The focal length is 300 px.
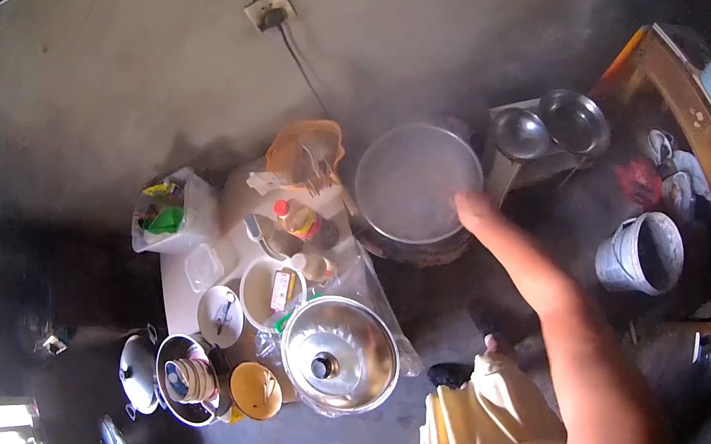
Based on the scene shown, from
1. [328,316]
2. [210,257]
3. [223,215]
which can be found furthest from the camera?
[223,215]

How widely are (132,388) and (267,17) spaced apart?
1466 mm

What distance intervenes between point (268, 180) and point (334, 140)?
21.1 cm

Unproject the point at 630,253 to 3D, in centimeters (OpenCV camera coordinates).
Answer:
(99.9, 8.6, 73.7)

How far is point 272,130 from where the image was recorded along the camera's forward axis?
88.5 centimetres

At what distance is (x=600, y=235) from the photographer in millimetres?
1096

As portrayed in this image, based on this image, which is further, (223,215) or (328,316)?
(223,215)

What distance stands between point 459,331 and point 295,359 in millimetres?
745

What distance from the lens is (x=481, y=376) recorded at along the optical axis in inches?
25.63

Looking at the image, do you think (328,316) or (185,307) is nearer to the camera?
(328,316)

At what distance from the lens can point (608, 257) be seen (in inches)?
36.50

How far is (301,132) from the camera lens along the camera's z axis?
855mm

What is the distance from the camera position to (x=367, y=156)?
820 mm

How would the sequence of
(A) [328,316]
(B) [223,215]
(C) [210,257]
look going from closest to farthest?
(A) [328,316], (C) [210,257], (B) [223,215]

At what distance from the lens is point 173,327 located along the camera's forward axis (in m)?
0.94

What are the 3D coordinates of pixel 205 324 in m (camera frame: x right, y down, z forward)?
(-0.502, 0.331, 0.865)

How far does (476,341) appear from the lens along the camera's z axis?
1.06m

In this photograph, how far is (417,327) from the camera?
4.013 ft

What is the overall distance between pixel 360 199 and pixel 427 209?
18.7 cm

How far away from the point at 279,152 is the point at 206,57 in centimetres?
37.3

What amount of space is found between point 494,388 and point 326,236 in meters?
0.58

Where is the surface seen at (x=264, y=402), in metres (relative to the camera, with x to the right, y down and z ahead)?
(-0.278, 0.538, 0.751)
